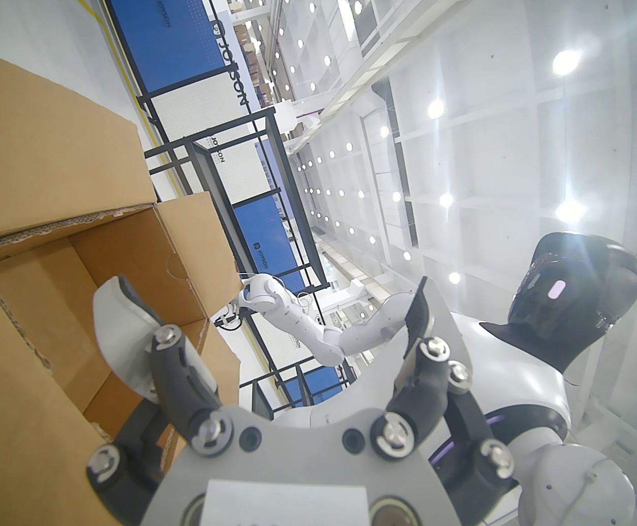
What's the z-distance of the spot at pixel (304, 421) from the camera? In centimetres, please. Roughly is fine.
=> 52 cm or so.
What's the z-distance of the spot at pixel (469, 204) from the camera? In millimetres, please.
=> Close to 4630 mm.
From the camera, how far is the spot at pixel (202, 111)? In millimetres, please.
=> It's about 2539 mm away.
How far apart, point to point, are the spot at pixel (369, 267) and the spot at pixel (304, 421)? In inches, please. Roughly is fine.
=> About 288 in, straight-line.
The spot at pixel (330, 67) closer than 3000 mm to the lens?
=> nope
